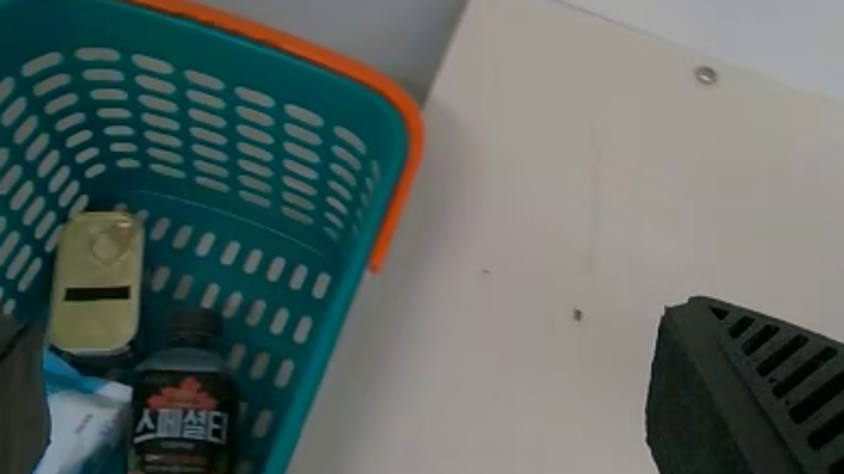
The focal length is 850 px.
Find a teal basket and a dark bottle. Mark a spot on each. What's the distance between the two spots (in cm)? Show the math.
Teal basket: at (55, 100), depth ≈ 54.1 cm
Dark bottle: at (185, 399), depth ≈ 51.0 cm
Difference in the image plane ≈ 20.8 cm
Depth difference = 54.1 - 51.0 = 3.1 cm
Total distance = sqrt(difference in the image plane^2 + depth difference^2) = sqrt(20.8^2 + 3.1^2) = 21.0 cm
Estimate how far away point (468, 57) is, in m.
0.559
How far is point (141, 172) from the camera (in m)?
0.628
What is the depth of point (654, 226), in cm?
51.8
